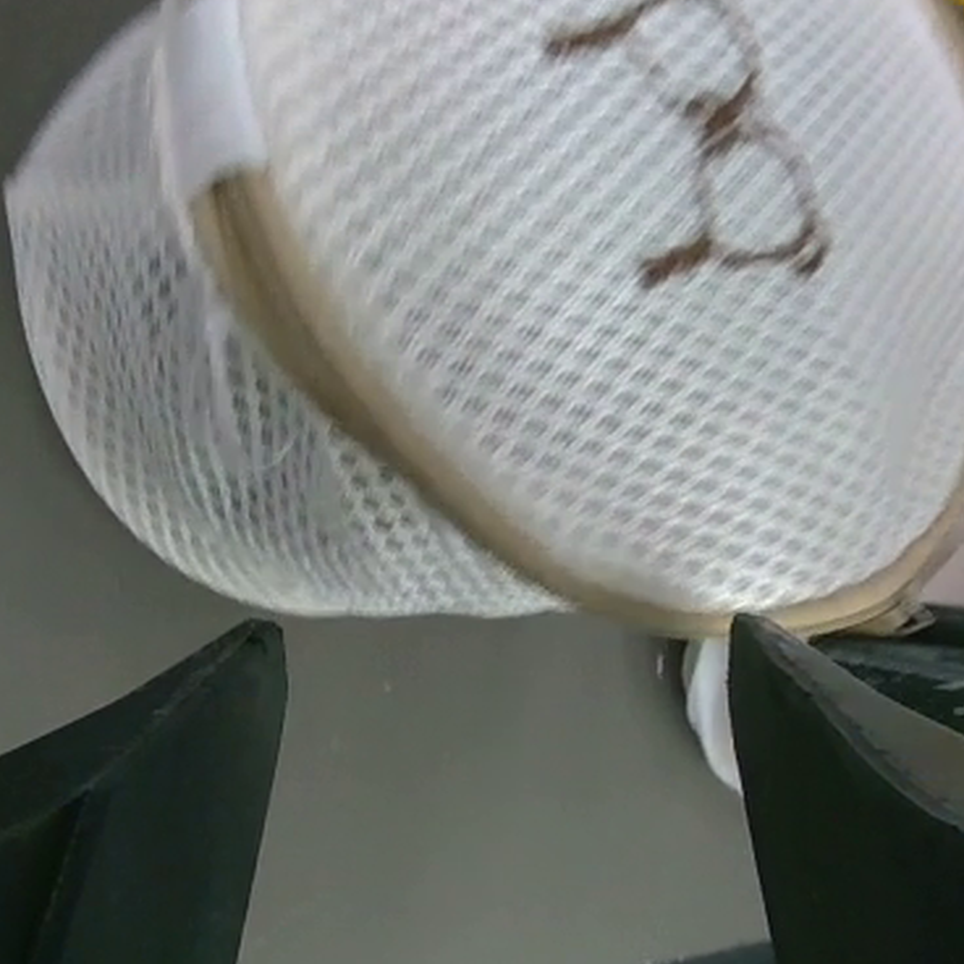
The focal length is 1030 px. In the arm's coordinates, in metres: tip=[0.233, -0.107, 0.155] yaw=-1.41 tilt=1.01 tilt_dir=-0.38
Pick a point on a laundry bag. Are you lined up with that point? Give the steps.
Laundry bag: at (509, 247)
Going straight down, the gripper lands at: (158, 560)
Offset right in the image ≈ -0.001 m
Offset up in the image ≈ 0.056 m
Image right, in the arm's axes = (cos(yaw), sin(yaw)) = (cos(-1.41), sin(-1.41)) = (0.160, -0.987)
Image up, in the arm's axes = (-sin(yaw), cos(yaw)) = (0.987, 0.160)
Move = offset right · image right + offset up · image up = -0.001 · (0.160, -0.987) + 0.056 · (0.987, 0.160) = (0.055, 0.010) m
Goal = tip + move = (0.233, -0.107) + (0.055, 0.010) = (0.288, -0.097) m
Length of the move = √(0.055² + 0.010²) = 0.056 m
Lined up (within 0.02 m)? 0.056 ≥ 0.02, so no
